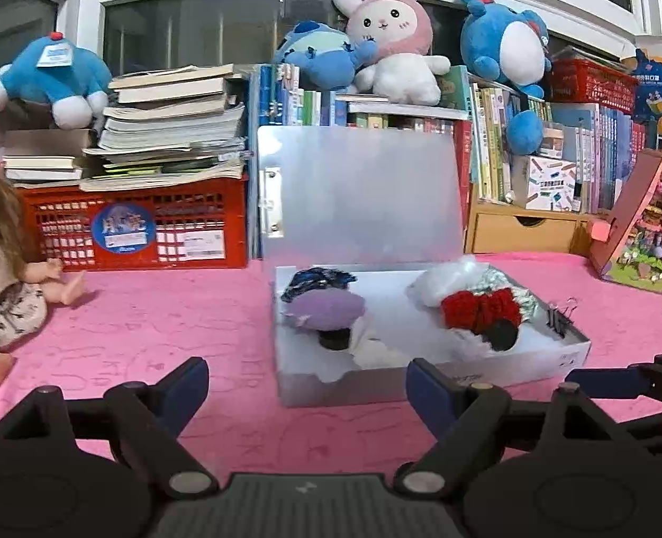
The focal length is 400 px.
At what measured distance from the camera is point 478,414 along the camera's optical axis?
85 millimetres

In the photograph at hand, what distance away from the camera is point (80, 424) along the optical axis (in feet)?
0.264

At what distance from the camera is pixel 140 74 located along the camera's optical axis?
0.502 m

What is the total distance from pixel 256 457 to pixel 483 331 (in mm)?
258

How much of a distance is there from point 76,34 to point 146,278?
22.99 inches

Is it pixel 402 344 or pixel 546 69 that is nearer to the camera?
pixel 402 344

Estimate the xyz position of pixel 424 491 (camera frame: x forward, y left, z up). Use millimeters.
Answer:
(58, -16, -37)

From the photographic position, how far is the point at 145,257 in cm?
55.4

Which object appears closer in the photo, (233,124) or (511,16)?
(233,124)

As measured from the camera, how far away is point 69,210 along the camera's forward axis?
1.670 ft

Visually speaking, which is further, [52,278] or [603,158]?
[603,158]

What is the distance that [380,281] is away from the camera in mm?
503

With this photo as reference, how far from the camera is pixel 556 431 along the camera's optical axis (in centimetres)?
7.0

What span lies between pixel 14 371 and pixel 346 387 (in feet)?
1.039

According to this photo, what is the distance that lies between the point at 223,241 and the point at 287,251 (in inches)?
3.91

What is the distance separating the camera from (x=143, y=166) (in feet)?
1.614

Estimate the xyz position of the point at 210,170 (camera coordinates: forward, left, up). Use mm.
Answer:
(450, 143, 118)

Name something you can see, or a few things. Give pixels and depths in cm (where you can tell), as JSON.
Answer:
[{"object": "binder clip", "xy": [562, 314]}, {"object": "red crate", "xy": [133, 224], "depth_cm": 53.7}, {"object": "black disc", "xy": [500, 333], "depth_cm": 36.9}, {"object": "open white box", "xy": [361, 388], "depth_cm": 29.3}]
